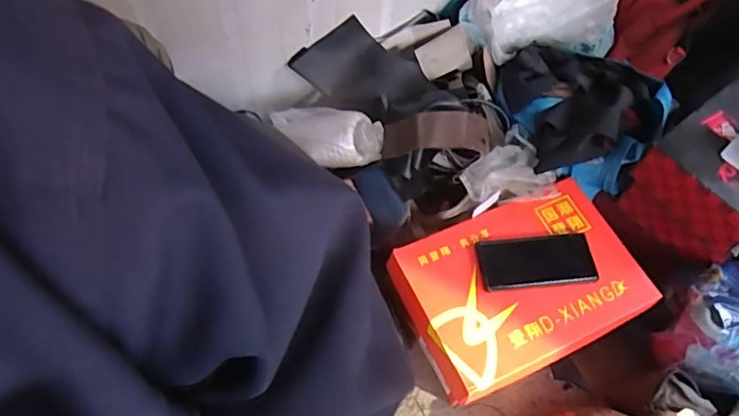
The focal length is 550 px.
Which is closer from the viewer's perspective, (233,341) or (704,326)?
(233,341)

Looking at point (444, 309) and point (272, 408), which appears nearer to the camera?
point (272, 408)

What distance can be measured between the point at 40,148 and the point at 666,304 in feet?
2.70

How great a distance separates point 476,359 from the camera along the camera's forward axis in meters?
0.69

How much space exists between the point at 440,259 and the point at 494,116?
9.31 inches

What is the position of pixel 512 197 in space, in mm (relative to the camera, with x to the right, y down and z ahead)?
(207, -16, 797)

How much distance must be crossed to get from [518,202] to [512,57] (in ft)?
0.76

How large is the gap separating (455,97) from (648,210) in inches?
12.83

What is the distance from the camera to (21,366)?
0.14 metres

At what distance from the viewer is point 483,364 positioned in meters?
0.69

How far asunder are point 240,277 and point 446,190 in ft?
2.21

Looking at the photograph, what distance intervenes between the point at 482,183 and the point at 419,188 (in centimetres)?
10.3

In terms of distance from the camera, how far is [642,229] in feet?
2.74

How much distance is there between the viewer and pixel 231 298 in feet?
0.62

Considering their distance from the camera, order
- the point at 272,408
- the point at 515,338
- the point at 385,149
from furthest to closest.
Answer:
the point at 385,149 → the point at 515,338 → the point at 272,408

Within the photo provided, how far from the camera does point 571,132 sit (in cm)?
77.6

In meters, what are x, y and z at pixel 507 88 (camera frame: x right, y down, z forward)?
(0.207, -0.178, 0.821)

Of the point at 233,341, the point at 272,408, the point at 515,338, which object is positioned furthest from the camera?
the point at 515,338

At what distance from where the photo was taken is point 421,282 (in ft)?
2.42

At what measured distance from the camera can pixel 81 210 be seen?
141mm

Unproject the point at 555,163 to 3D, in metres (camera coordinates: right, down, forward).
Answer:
(0.264, -0.063, 0.781)

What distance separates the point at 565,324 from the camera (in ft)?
2.35
